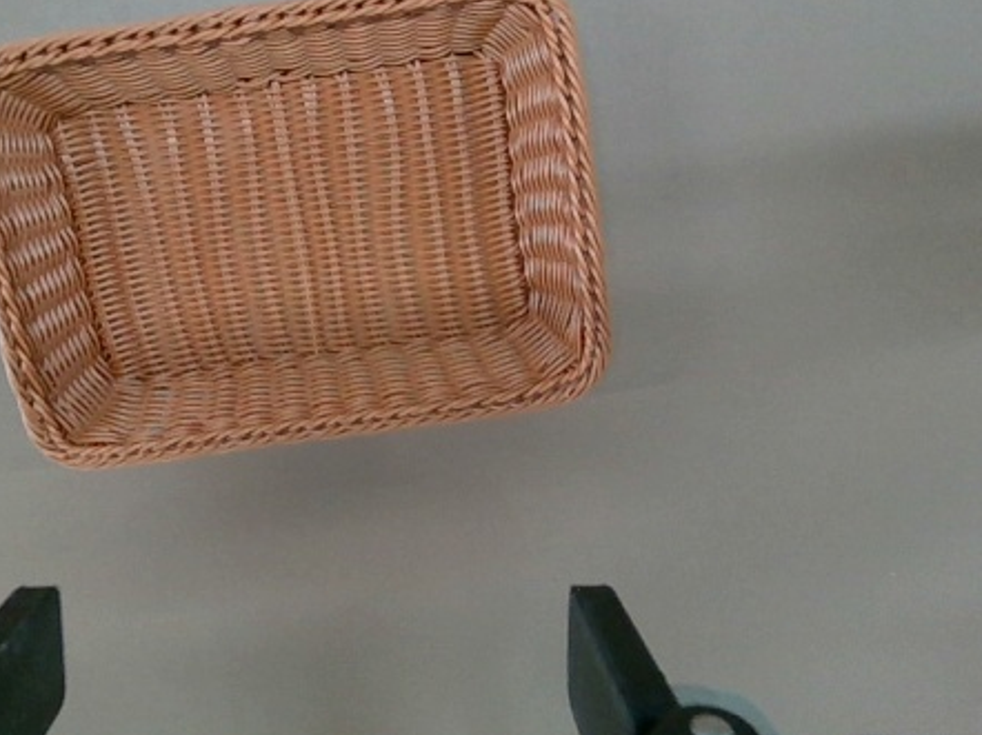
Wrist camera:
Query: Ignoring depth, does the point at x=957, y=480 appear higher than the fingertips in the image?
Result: Yes.
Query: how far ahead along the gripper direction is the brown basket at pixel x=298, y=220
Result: About 37.5 cm.
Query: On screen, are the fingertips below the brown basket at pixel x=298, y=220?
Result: Yes.
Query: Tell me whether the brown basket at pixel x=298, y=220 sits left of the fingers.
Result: yes
